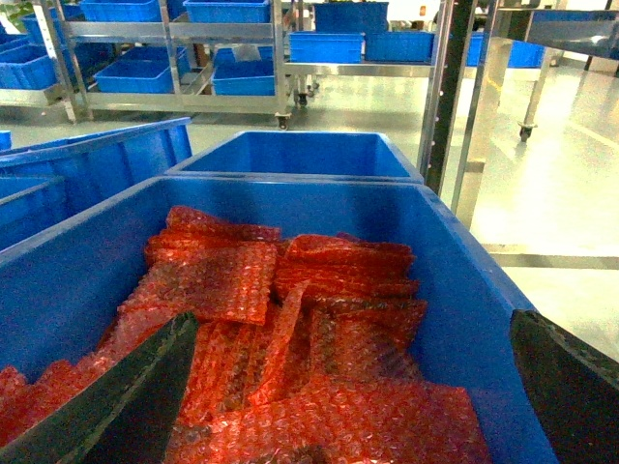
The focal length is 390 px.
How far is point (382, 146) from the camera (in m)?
0.817
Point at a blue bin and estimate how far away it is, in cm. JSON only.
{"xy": [102, 164], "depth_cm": 60.7}
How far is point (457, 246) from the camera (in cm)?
30.4
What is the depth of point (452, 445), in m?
0.215
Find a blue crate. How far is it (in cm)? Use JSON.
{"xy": [265, 154], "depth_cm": 94.5}
